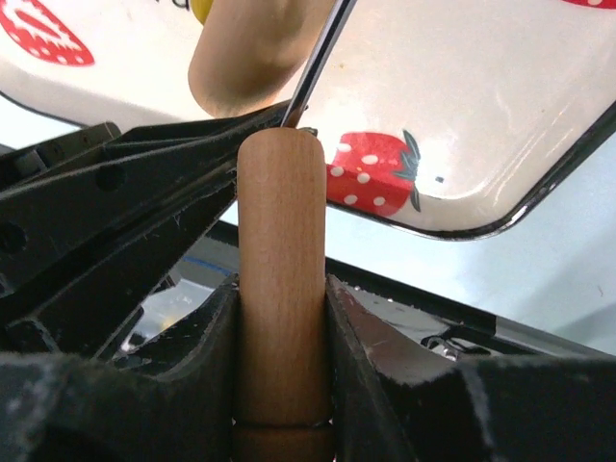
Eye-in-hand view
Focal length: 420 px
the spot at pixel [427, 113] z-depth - 0.213 meters.
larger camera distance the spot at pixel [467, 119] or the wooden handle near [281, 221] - The spot at pixel [467, 119].
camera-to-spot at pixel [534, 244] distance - 0.278 meters.
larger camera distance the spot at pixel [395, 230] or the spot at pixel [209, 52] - The spot at pixel [395, 230].
